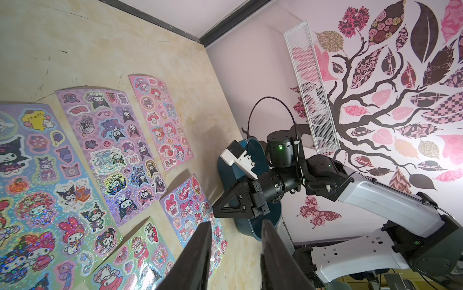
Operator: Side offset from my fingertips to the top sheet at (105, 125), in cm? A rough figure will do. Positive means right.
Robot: -17
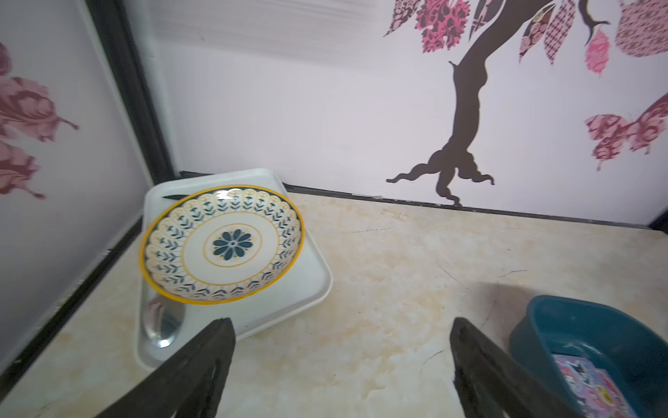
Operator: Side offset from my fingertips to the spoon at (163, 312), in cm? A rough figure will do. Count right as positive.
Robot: -19
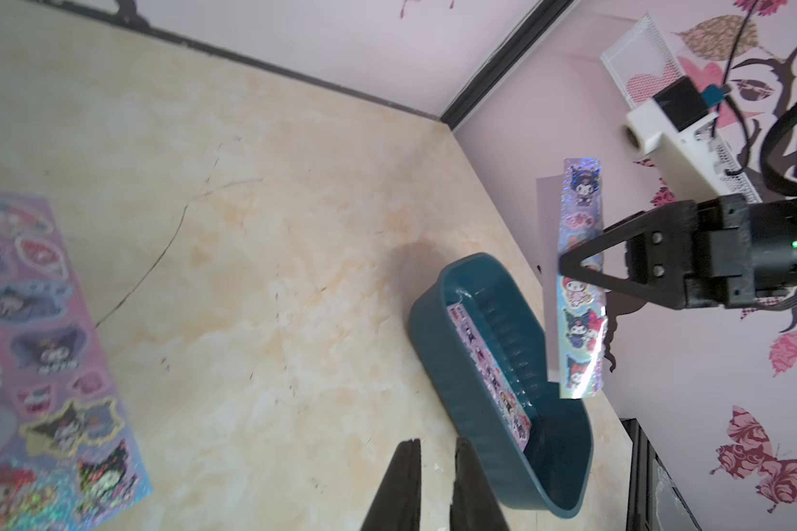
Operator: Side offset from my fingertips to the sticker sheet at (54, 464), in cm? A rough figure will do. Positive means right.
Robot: -17
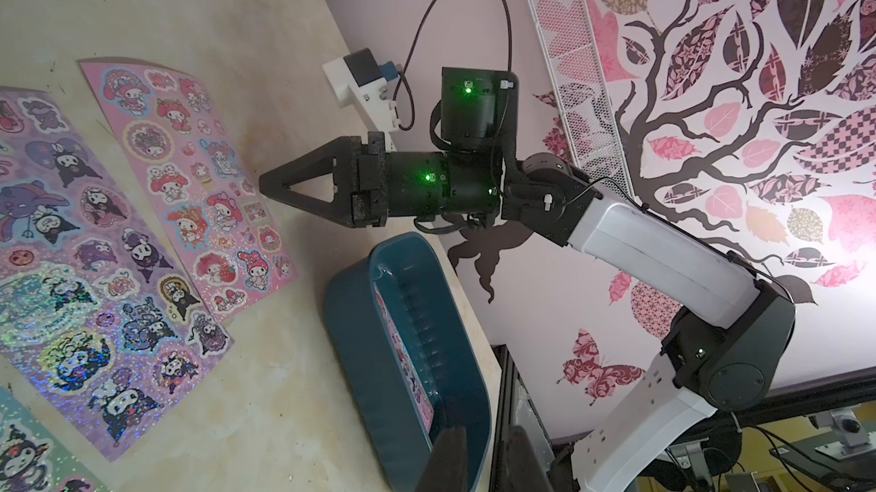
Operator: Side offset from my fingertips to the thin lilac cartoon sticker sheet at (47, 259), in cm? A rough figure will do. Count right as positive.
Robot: -21
